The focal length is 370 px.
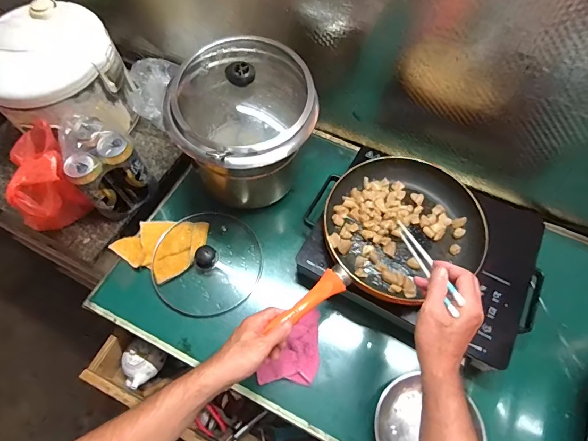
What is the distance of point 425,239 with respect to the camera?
696 millimetres

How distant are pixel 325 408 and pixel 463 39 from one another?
663 mm

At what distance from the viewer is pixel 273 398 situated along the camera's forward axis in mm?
667

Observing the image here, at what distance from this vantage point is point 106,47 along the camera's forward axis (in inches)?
28.74

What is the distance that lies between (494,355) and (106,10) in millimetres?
1262

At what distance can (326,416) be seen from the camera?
0.652 meters

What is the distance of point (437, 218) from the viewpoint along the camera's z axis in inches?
28.15

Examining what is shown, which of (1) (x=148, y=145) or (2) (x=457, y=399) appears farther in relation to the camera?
(1) (x=148, y=145)

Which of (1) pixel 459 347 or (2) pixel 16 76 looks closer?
(1) pixel 459 347

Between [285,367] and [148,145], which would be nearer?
[285,367]

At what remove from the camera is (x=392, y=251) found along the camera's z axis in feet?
2.224

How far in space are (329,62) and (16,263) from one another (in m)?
1.539

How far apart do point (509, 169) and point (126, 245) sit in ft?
2.655

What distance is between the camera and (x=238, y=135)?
852 mm

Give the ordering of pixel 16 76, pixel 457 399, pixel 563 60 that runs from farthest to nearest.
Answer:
pixel 16 76
pixel 563 60
pixel 457 399

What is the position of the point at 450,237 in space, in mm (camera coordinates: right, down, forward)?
(293, 32, 698)

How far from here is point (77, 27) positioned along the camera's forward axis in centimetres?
73.1

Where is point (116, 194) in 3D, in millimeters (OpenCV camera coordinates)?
(-363, -53, 758)

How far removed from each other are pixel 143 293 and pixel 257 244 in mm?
237

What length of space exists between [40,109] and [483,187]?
925mm

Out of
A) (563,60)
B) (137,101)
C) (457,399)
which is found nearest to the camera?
(457,399)

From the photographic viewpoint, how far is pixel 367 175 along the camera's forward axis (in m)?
0.750

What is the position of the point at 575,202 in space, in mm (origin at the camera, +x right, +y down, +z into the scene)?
(602, -39, 794)
